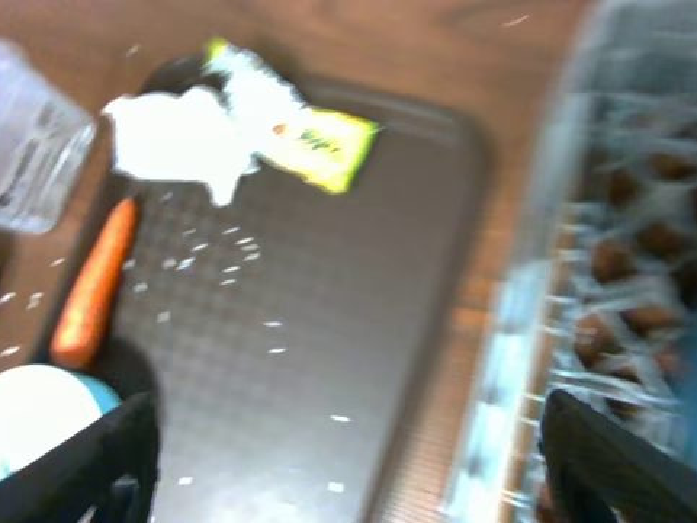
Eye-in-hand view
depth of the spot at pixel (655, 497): 60 millimeters
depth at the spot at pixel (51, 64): 441 millimeters
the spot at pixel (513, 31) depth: 369 millimeters
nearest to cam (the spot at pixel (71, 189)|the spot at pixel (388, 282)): The spot at pixel (388, 282)
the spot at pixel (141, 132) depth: 378 millimeters
